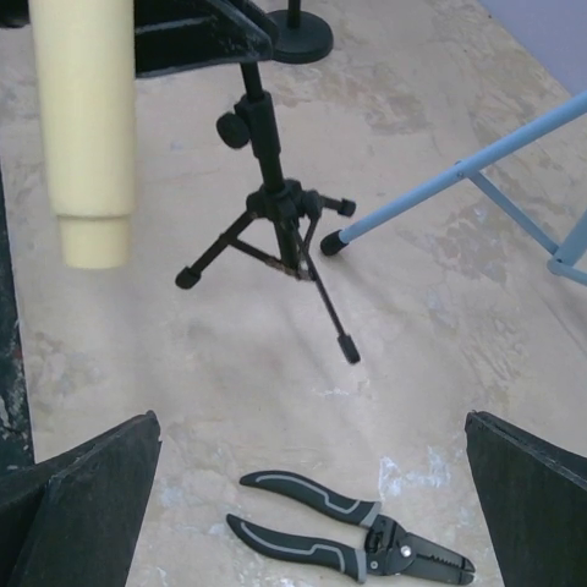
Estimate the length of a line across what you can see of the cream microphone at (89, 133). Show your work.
Real span ≈ 3.1 cm
Edges: (41, 134), (136, 133)
Apparent span = √((136 - 41)² + (134 - 133)²) = 95 px
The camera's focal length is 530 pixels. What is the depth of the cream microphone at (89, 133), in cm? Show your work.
Distance from the camera = focal length × real span / apparent span = 530 × 3.1 / 95 = 17.3 cm
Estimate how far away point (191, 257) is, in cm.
50.8
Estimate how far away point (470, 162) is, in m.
0.408
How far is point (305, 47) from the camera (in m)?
0.690
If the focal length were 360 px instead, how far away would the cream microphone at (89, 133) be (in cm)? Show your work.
Distance from the camera = focal length × real span / apparent span = 360 × 3.1 / 95 = 11.7 cm
